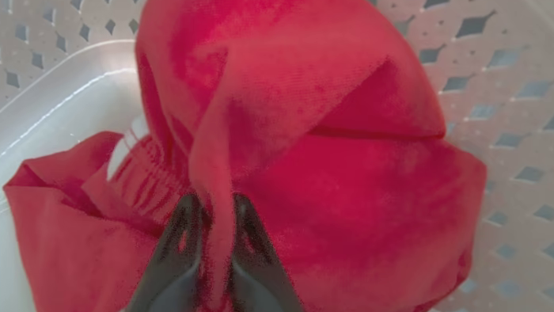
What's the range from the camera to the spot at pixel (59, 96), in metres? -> 0.15 metres
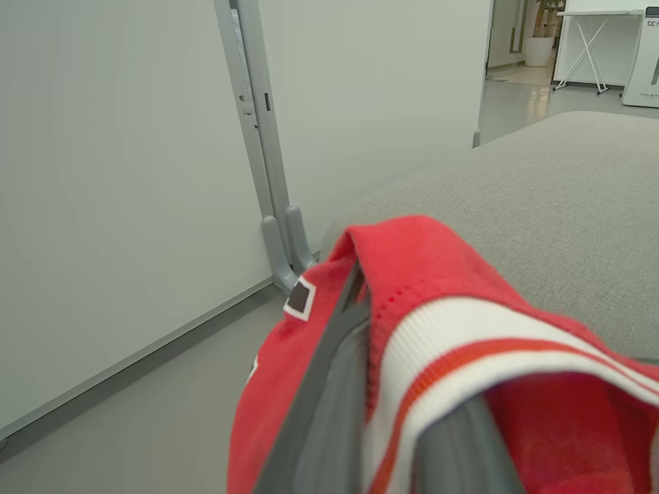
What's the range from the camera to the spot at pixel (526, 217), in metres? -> 0.48 metres
